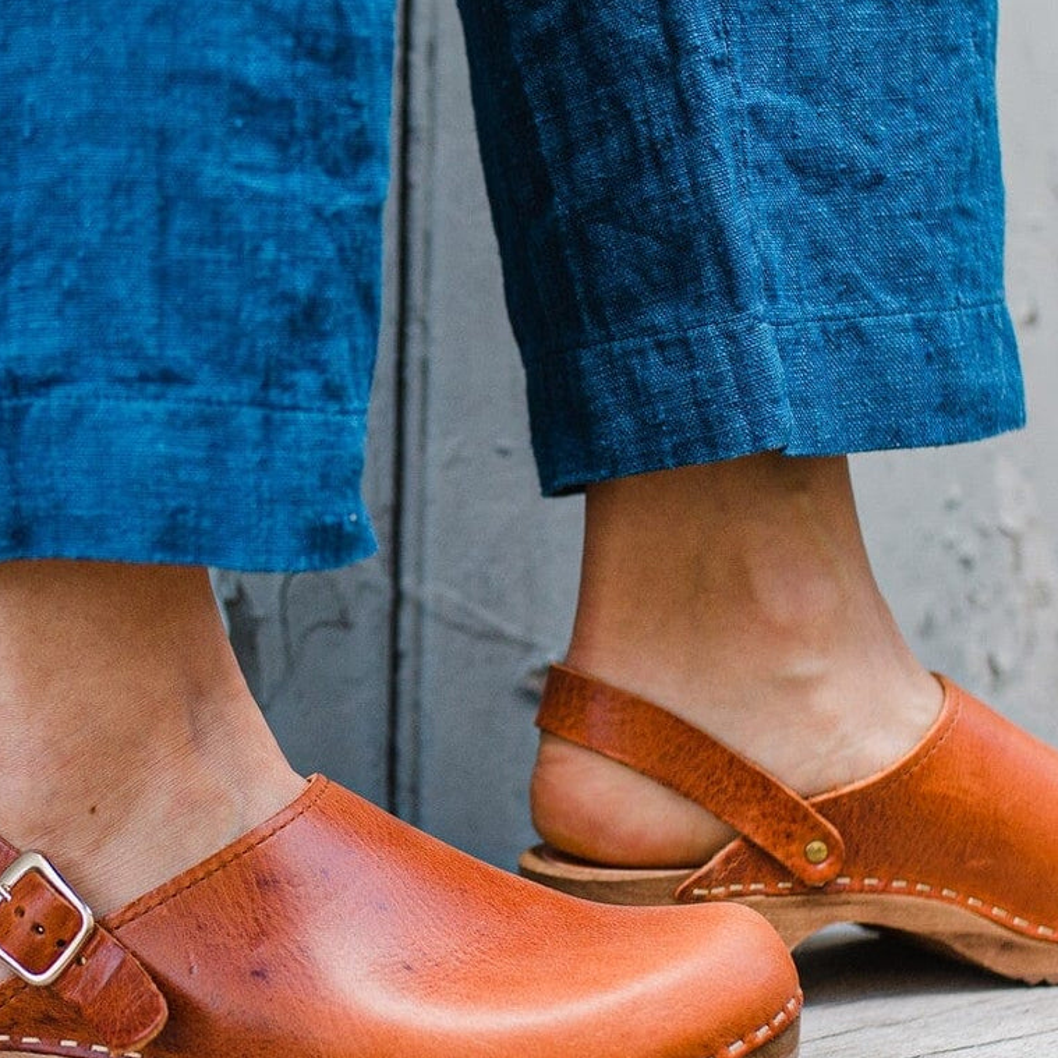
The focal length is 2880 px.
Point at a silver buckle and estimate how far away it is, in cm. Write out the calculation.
Location: (7, 892)
Edges: (7, 867), (63, 973)
Size in the image = sqrt((63 - 7)**2 + (973 - 867)**2) = 120 px
Actual size ~ 3.3 cm
Distance from the camera = focal length * actual size / size in the image = 2880 * 3.3 / 120 = 79.2 cm
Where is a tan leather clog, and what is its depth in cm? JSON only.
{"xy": [318, 1002], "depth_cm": 79.6}
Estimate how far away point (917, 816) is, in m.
0.973
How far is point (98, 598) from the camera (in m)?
0.804
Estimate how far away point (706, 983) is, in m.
0.801
